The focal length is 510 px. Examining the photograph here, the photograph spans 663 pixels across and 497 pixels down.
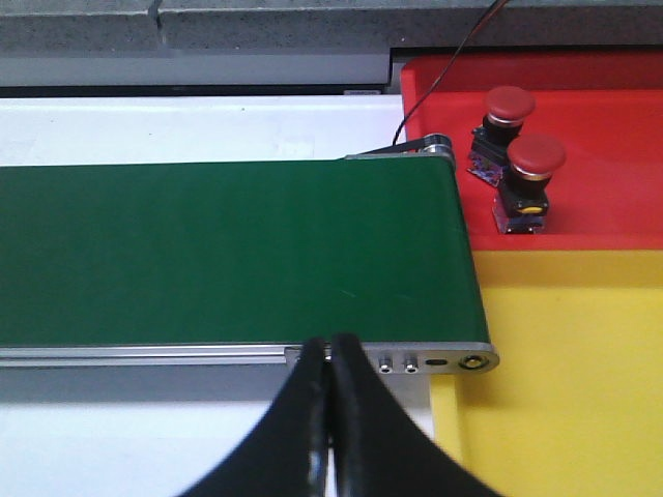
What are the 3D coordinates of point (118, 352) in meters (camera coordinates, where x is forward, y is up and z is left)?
(0.280, -0.063, 0.114)

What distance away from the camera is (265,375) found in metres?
0.339

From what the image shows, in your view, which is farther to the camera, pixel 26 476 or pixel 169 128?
pixel 169 128

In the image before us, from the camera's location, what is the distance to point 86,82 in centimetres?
55.6

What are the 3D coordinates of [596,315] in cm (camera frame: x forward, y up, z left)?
(35.4, -5.4, -18.5)

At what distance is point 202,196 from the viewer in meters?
0.352

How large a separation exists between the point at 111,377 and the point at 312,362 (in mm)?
292

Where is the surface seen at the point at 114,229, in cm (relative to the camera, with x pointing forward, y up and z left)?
(33.6, 0.5, 14.0)

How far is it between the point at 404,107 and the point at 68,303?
32.3 cm

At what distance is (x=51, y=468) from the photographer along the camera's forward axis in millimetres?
306

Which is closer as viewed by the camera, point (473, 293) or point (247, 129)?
point (473, 293)

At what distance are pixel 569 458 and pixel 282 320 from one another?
18.2 cm

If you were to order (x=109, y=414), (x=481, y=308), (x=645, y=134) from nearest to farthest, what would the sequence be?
(x=481, y=308) < (x=109, y=414) < (x=645, y=134)

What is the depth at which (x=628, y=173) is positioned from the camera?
1.455 feet

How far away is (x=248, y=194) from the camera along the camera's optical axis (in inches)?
13.82

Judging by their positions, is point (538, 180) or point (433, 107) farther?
point (433, 107)

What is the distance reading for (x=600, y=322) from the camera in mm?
350

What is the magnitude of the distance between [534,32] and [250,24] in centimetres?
26.4

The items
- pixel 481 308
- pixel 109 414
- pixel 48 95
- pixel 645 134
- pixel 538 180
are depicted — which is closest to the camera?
pixel 481 308

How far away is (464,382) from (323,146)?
26.0cm

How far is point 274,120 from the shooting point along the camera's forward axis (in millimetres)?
520

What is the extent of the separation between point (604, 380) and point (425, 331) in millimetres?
135

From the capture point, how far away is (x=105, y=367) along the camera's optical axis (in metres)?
0.291
